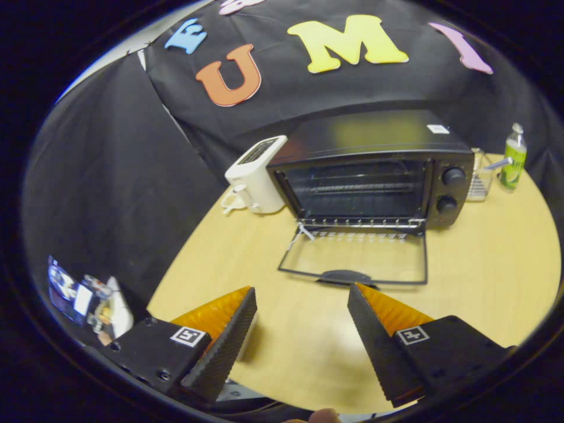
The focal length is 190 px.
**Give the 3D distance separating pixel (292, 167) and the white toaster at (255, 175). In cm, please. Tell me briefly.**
It's about 14.9 centimeters.

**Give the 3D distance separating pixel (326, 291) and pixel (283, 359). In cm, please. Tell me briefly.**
It's about 15.9 centimeters.

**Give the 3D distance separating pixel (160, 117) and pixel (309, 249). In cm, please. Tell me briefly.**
It's about 104.3 centimeters.

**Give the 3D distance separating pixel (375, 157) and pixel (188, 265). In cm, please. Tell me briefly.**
It's about 54.2 centimeters.

